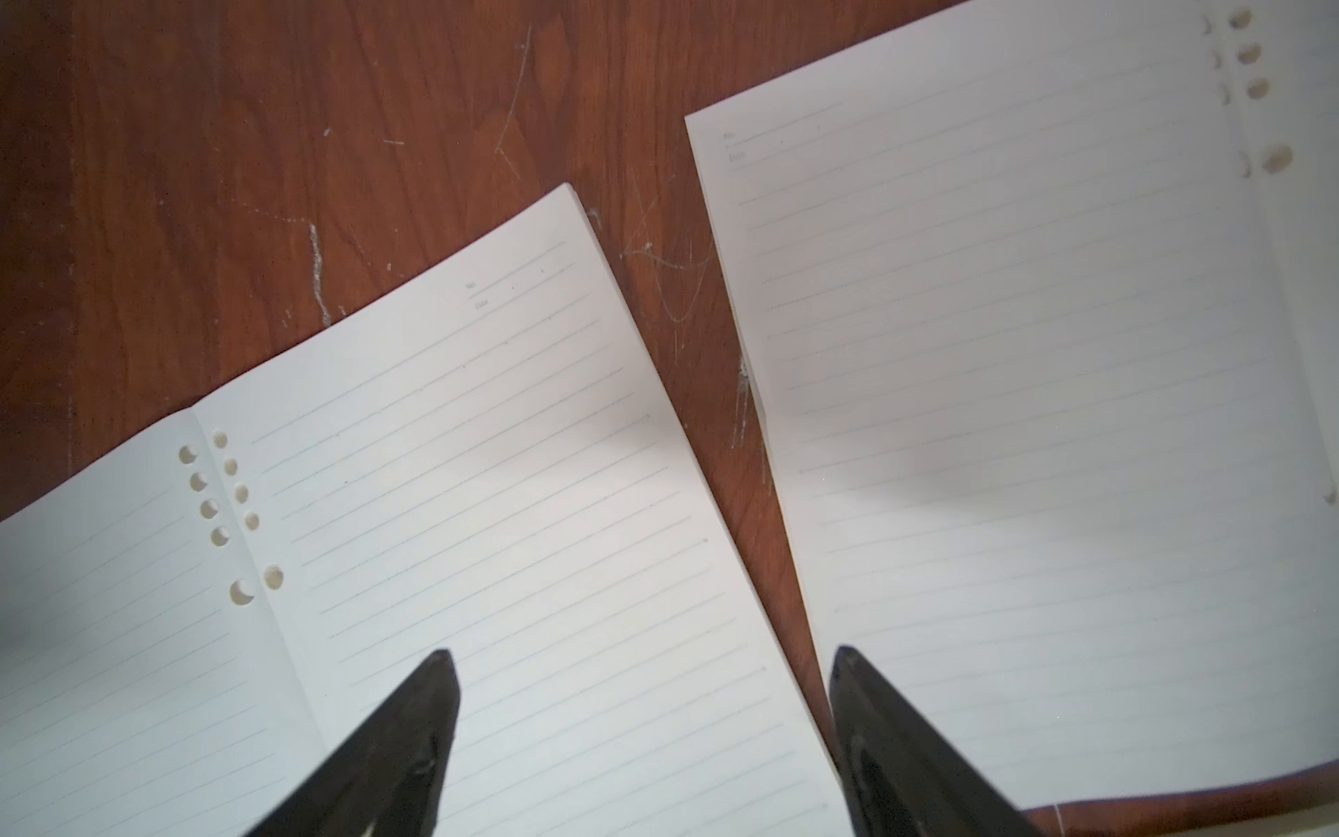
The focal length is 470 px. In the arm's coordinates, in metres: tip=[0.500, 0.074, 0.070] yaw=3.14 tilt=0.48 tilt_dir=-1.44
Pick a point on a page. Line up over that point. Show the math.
Page: pixel (1048, 455)
Where the gripper would land: (670, 585)
Gap right in the picture ≈ 0.114 m
Gap up in the picture ≈ 0.040 m
Picture right, in the arm's axes = (cos(yaw), sin(yaw)) = (cos(3.14), sin(3.14)) = (-1.000, 0.002)
Picture up, in the arm's axes = (-sin(yaw), cos(yaw)) = (-0.002, -1.000)
Move = gap right * picture right + gap up * picture up = 0.114 * (-1.000, 0.002) + 0.040 * (-0.002, -1.000) = (-0.114, -0.040) m
New position = tip + move = (0.500, 0.074) + (-0.114, -0.040) = (0.386, 0.034) m
Distance to move = sqrt((-0.114)^2 + (-0.040)^2) = 0.121 m
Lined up before moving (within 0.02 m)? 0.121 >= 0.02, so no
